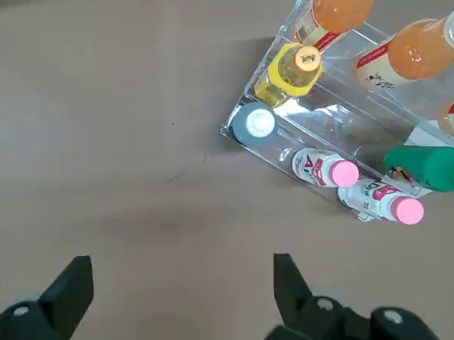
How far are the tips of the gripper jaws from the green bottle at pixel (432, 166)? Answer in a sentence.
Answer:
The gap from the gripper tips to the green bottle at pixel (432, 166) is around 431 mm.
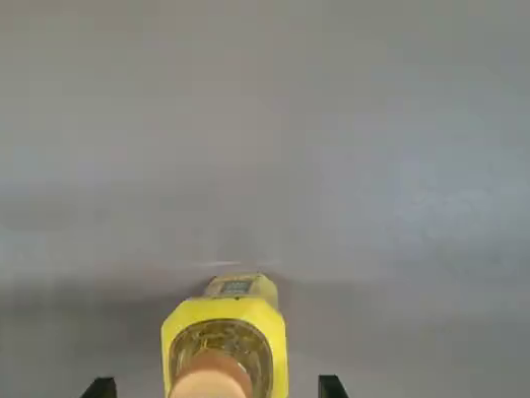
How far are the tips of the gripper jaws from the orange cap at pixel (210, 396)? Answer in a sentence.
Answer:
The gap from the gripper tips to the orange cap at pixel (210, 396) is around 24 mm.
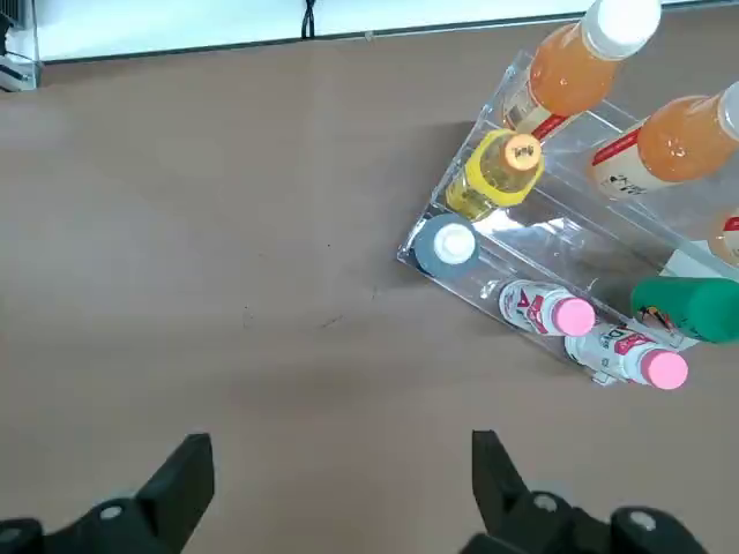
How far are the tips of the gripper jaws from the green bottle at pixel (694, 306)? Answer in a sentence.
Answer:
The gap from the gripper tips to the green bottle at pixel (694, 306) is around 431 mm.
